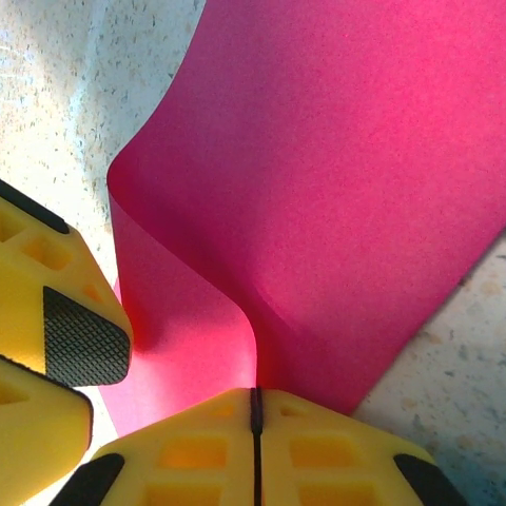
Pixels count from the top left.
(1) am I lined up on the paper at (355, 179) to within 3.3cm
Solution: no
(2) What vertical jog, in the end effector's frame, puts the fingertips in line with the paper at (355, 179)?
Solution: up: 5.1cm
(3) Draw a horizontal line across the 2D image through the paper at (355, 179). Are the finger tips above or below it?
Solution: below
